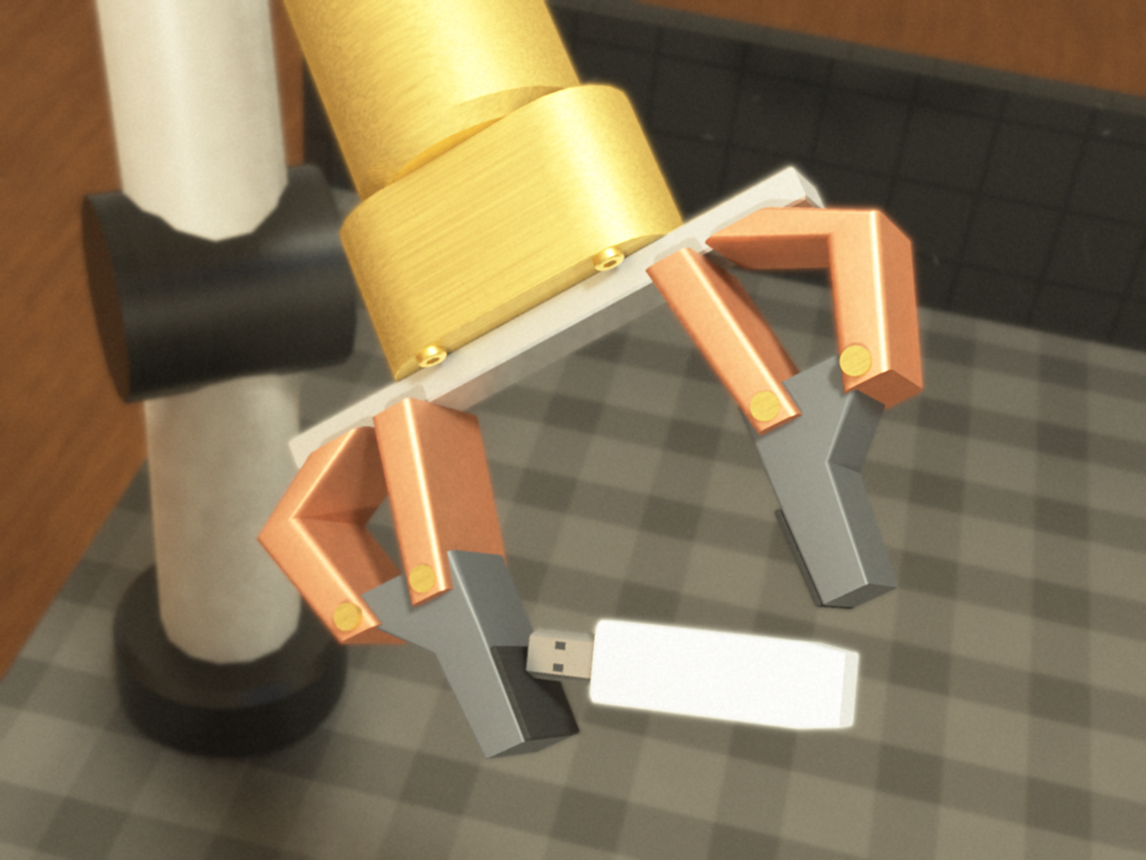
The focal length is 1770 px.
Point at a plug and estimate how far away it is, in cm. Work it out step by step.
Position in the image: (703, 673)
Edges: (528, 655), (855, 690)
Size in the image = sqrt((855 - 528)^2 + (690 - 655)^2) = 329 px
True size ≈ 5.3 cm
Distance from the camera = focal length * true size / size in the image = 1770 * 5.3 / 329 = 28.5 cm
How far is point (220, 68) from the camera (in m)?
0.52
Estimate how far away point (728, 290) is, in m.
0.28
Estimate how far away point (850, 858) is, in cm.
64.0
